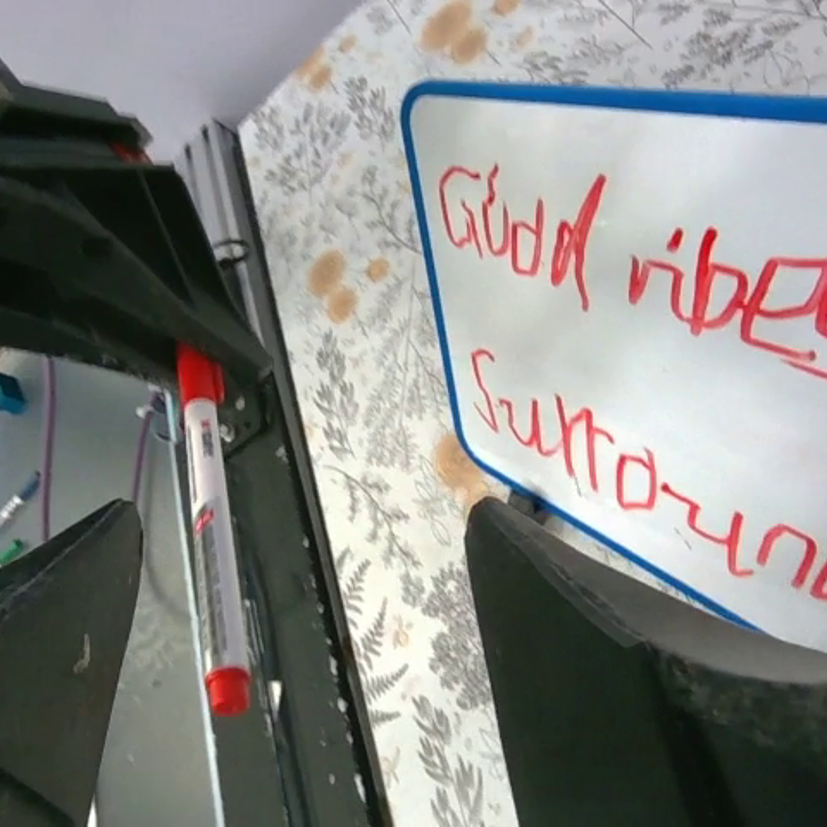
From the fingertips, the distance to the whiteboard at x=727, y=266 comes to 6.7 inches.
From the fingertips, the distance to the red cap at x=226, y=681 comes to 2.0 inches.
From the fingertips, the distance to the marker at x=200, y=379 comes to 4.3 inches.
